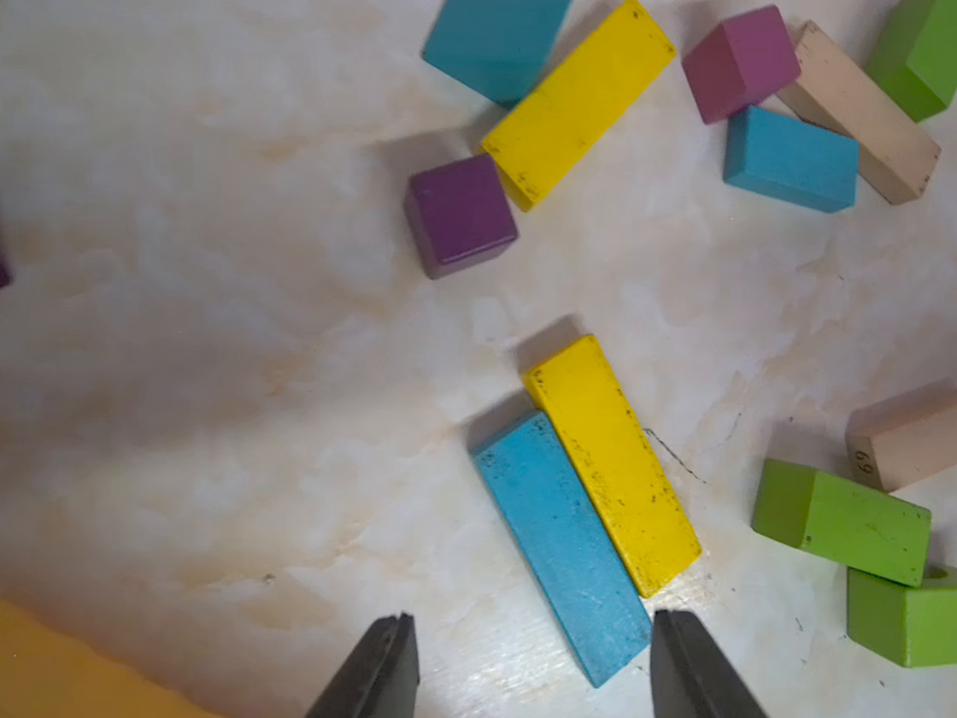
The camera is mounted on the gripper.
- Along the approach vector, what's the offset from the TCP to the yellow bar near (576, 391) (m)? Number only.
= 0.116
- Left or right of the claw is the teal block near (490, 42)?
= left
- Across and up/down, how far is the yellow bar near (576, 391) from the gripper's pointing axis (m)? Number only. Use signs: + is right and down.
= 0.018, 0.028
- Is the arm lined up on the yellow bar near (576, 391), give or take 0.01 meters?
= Nope.
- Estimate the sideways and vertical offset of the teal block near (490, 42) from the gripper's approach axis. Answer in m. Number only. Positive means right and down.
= -0.014, -0.080
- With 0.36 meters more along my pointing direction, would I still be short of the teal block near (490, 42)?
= Nope.
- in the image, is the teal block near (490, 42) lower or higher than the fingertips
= Higher.
